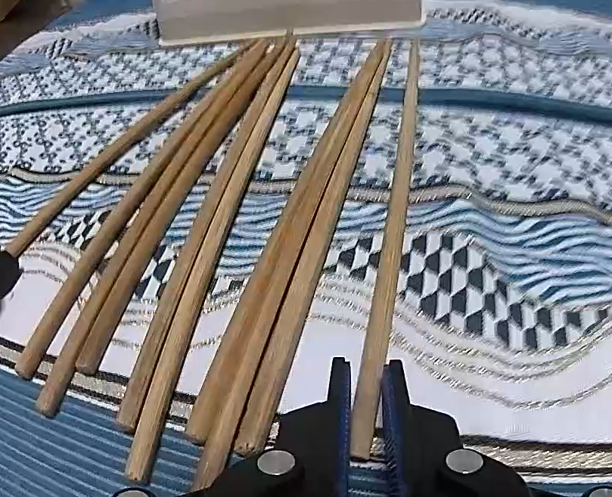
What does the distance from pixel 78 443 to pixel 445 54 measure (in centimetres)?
26.5

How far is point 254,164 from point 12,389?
0.138 meters

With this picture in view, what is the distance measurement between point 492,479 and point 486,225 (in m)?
0.113

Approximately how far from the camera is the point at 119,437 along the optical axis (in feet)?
0.426

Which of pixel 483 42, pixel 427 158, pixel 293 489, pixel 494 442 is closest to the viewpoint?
pixel 293 489

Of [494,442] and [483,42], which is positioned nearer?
[494,442]

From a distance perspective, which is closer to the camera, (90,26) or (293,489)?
(293,489)

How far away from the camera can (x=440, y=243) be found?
0.161 m

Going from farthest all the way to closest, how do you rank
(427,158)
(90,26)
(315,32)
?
(90,26) > (315,32) > (427,158)

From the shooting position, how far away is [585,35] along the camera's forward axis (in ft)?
0.861

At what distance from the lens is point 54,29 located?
16.47 inches

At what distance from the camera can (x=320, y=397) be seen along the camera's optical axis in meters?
0.131

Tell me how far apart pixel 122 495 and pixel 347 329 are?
0.090m

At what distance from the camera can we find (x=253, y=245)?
0.173 meters

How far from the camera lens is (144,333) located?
0.498ft

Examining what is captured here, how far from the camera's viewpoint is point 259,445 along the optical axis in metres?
0.121

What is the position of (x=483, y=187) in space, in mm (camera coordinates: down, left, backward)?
(-25, -71, -177)

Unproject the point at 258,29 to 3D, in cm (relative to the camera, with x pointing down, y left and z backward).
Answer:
(-14.8, 3.5, -29.2)

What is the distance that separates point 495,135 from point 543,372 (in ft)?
0.389

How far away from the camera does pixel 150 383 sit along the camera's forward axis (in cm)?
13.8

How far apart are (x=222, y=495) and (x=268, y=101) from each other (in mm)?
191

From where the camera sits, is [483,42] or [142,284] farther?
[483,42]

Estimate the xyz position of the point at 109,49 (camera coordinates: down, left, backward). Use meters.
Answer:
(-0.160, 0.163, -0.332)
